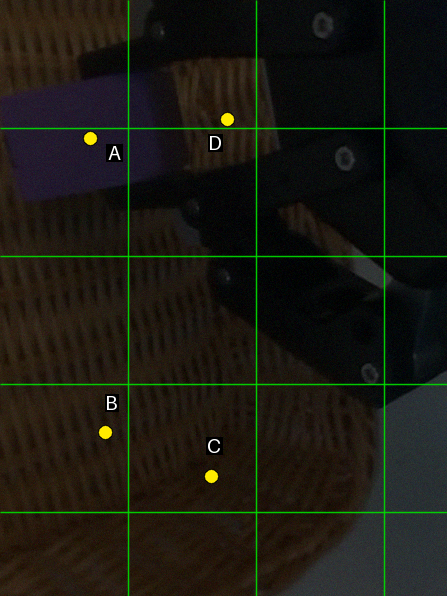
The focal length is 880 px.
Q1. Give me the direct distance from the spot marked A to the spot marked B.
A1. About 146 mm

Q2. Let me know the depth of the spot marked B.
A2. About 324 mm

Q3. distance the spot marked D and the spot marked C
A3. About 138 mm

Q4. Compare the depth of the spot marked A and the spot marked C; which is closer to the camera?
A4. The spot marked A

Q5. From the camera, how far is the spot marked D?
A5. About 336 mm

